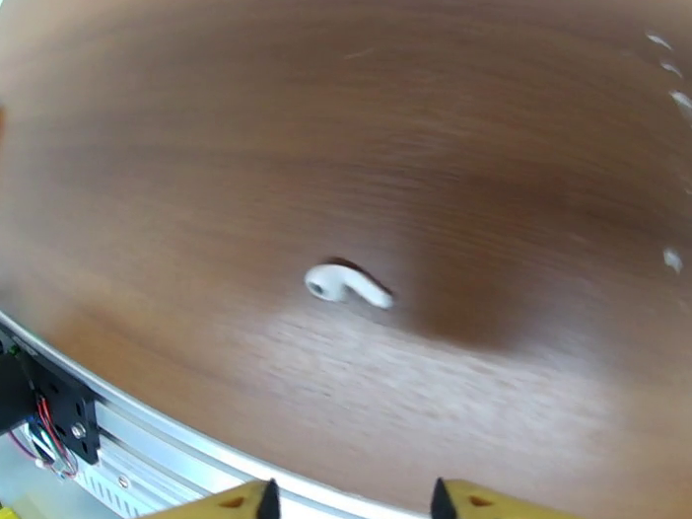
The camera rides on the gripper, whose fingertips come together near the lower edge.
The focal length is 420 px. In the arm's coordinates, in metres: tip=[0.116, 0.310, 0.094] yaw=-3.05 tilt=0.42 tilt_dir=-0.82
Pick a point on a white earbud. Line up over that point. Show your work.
White earbud: at (329, 281)
Where the gripper would land: (423, 379)
Error right in the picture ≈ -0.040 m
Error up in the picture ≈ 0.040 m
Picture right, in the arm's axes = (cos(yaw), sin(yaw)) = (cos(-3.05), sin(-3.05)) = (-0.996, -0.091)
Picture up, in the arm's axes = (-sin(yaw), cos(yaw)) = (0.091, -0.996)
Move = error right × picture right + error up × picture up = -0.040 × (-0.996, -0.091) + 0.040 × (0.091, -0.996) = (0.043, -0.036) m
New position = tip + move = (0.116, 0.310) + (0.043, -0.036) = (0.159, 0.274) m
Length of the move = √(0.043² + (-0.036)²) = 0.056 m
Already lined up (within 0.02 m)? 0.056 ≥ 0.02, so no
